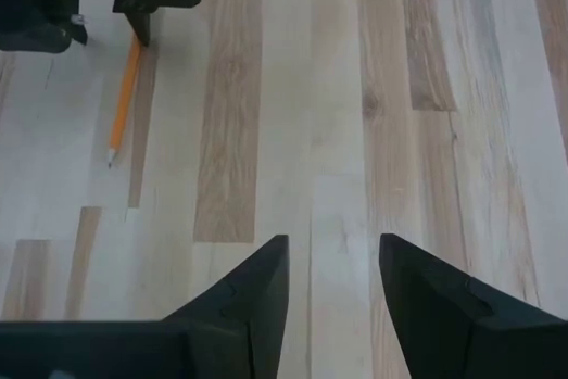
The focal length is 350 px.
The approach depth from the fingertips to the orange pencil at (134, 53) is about 23 cm.
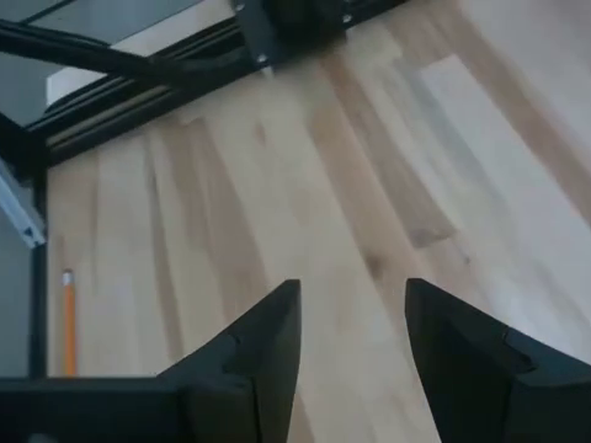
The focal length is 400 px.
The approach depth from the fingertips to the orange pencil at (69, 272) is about 28 cm.
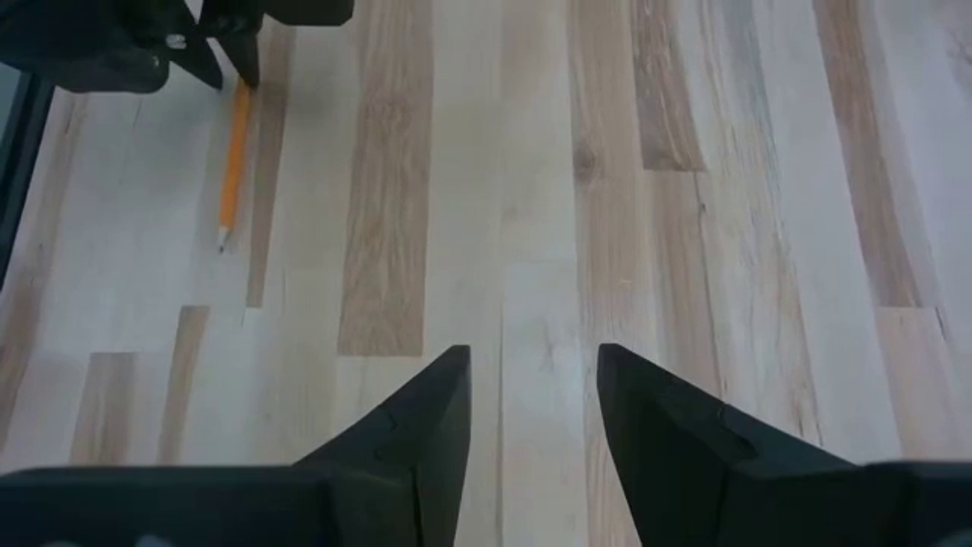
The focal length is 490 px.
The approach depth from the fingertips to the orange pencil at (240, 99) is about 23 cm.
